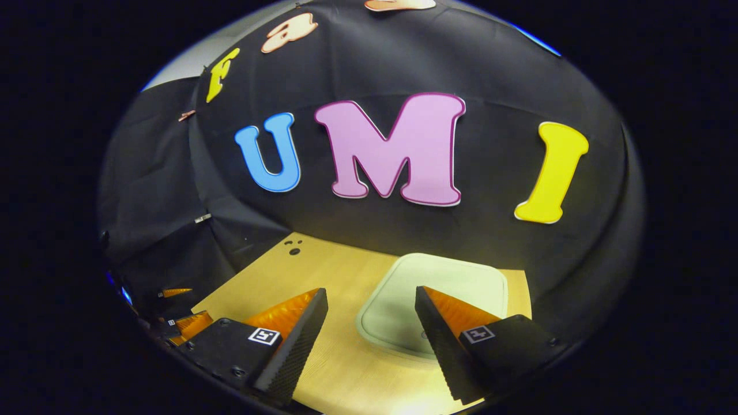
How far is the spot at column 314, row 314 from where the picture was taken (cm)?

10.7 centimetres.

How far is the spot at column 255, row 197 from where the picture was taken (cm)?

78.3 centimetres.

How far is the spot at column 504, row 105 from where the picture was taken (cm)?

23.1 centimetres.

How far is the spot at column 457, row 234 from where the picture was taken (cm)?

50.0 centimetres.

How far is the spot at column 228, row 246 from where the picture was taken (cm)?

89.8 centimetres.

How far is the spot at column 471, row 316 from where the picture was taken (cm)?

8.7 centimetres.

